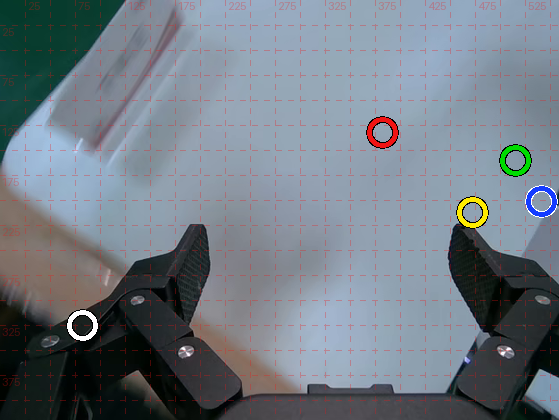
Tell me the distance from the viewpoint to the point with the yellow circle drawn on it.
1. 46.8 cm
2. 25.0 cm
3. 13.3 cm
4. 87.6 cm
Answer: 1. 46.8 cm
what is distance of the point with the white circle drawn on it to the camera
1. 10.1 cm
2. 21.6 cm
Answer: 1. 10.1 cm
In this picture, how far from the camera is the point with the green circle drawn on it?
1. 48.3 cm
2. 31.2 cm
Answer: 1. 48.3 cm
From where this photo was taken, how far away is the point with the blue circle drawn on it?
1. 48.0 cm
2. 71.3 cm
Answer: 1. 48.0 cm
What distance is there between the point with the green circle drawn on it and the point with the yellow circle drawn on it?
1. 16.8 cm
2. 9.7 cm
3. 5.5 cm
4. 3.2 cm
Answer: 2. 9.7 cm
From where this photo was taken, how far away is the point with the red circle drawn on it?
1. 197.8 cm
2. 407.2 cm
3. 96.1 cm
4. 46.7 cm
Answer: 4. 46.7 cm
